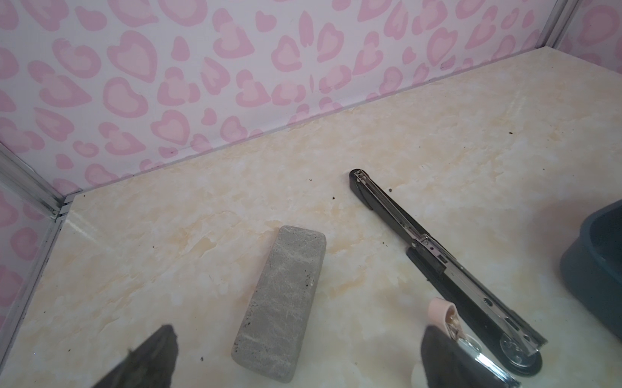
<question>how much further is pixel x=411, y=100 than the black stapler near x=449, y=267 from the cam</question>
<answer>0.267 meters</answer>
<question>For this image, determine the depth of pixel x=393, y=3.</question>
<answer>0.498 meters</answer>
<question>How far is the grey speckled block near x=280, y=302 from me, looking through this camera?</question>
<answer>0.284 meters</answer>
<question>Q: distance between the grey speckled block near x=280, y=302 and pixel x=137, y=61?</question>
<answer>0.440 meters</answer>
<question>Is pixel x=505, y=194 in front of pixel x=242, y=338, as seen from the camera? Return a boolean.</question>
<answer>False</answer>
<question>Pixel x=137, y=61 farther than pixel x=398, y=381 by?</question>
<answer>0.158 meters</answer>
<question>For this image, determine the depth of pixel x=311, y=119.</question>
<answer>0.578 meters</answer>
